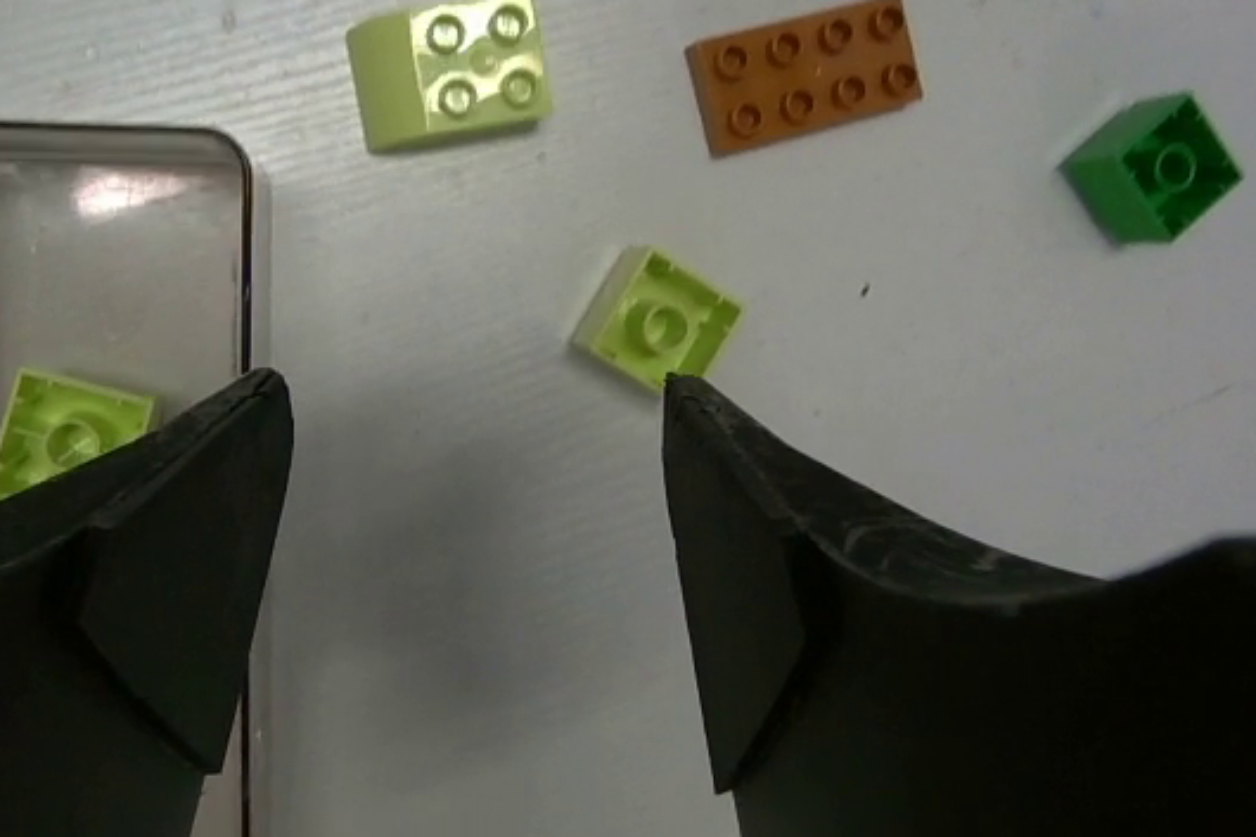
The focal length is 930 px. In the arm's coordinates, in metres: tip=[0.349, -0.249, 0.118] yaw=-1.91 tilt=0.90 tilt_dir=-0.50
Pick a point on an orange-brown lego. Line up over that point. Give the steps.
Orange-brown lego: at (837, 67)
Going straight down, the gripper lands at: (412, 351)
Offset right in the image ≈ 0.118 m
Offset up in the image ≈ 0.080 m
Image right, in the arm's axes = (cos(yaw), sin(yaw)) = (cos(-1.91), sin(-1.91)) = (-0.333, -0.943)
Image up, in the arm's axes = (-sin(yaw), cos(yaw)) = (0.943, -0.333)
Move = offset right × image right + offset up × image up = 0.118 × (-0.333, -0.943) + 0.080 × (0.943, -0.333) = (0.036, -0.138) m
Target = tip + move = (0.349, -0.249) + (0.036, -0.138) = (0.385, -0.387) m
Distance to move = √(0.036² + (-0.138)²) = 0.143 m
Already lined up (within 0.02 m)? 0.143 ≥ 0.02, so no
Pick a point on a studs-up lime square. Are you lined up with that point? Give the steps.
Studs-up lime square: at (441, 69)
Going straight down, the gripper lands at: (412, 351)
Offset right in the image ≈ 0.005 m
Offset up in the image ≈ 0.072 m
Image right, in the arm's axes = (cos(yaw), sin(yaw)) = (cos(-1.91), sin(-1.91)) = (-0.333, -0.943)
Image up, in the arm's axes = (-sin(yaw), cos(yaw)) = (0.943, -0.333)
Move = offset right × image right + offset up × image up = 0.005 × (-0.333, -0.943) + 0.072 × (0.943, -0.333) = (0.066, -0.029) m
Target = tip + move = (0.349, -0.249) + (0.066, -0.029) = (0.415, -0.278) m
Distance to move = √(0.066² + (-0.029)²) = 0.072 m
Lined up (within 0.02 m)? 0.072 ≥ 0.02, so no
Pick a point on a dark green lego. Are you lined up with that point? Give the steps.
Dark green lego: at (1152, 169)
Going straight down, the gripper lands at: (412, 351)
Offset right in the image ≈ 0.210 m
Offset up in the image ≈ 0.053 m
Image right, in the arm's axes = (cos(yaw), sin(yaw)) = (cos(-1.91), sin(-1.91)) = (-0.333, -0.943)
Image up, in the arm's axes = (-sin(yaw), cos(yaw)) = (0.943, -0.333)
Move = offset right × image right + offset up × image up = 0.210 × (-0.333, -0.943) + 0.053 × (0.943, -0.333) = (-0.020, -0.216) m
Target = tip + move = (0.349, -0.249) + (-0.020, -0.216) = (0.329, -0.465) m
Distance to move = √((-0.020)² + (-0.216)²) = 0.217 m
Lined up (within 0.02 m)? 0.217 ≥ 0.02, so no
